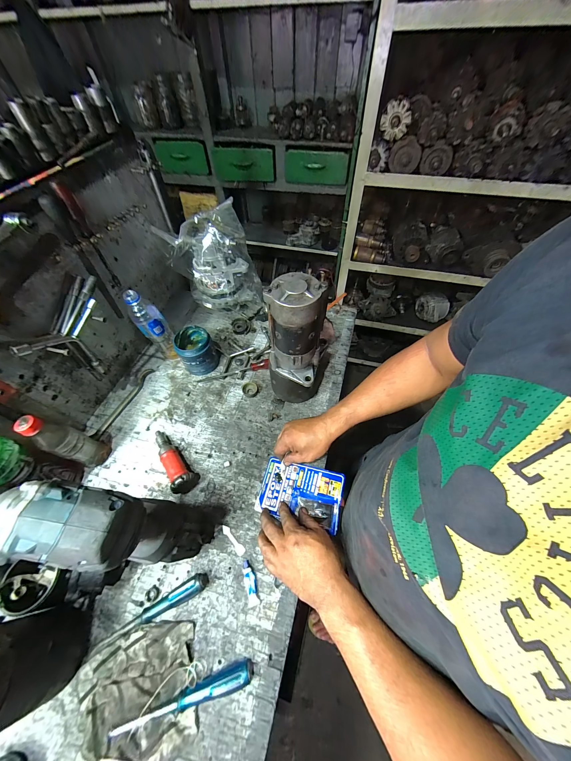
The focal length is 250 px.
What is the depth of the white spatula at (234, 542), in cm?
47.5
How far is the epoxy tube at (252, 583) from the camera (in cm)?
43.9
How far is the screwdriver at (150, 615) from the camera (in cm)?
41.0
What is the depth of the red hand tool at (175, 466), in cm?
54.0
